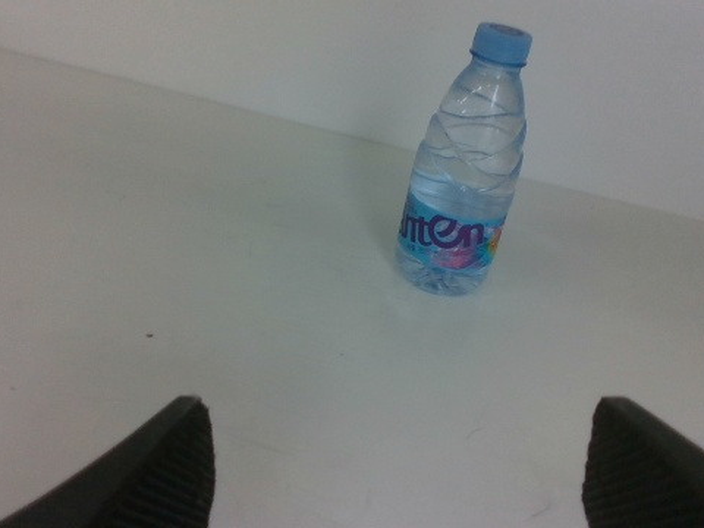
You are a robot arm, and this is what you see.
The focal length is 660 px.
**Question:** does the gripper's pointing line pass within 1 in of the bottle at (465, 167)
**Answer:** no

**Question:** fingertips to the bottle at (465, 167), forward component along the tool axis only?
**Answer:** about 10.9 in

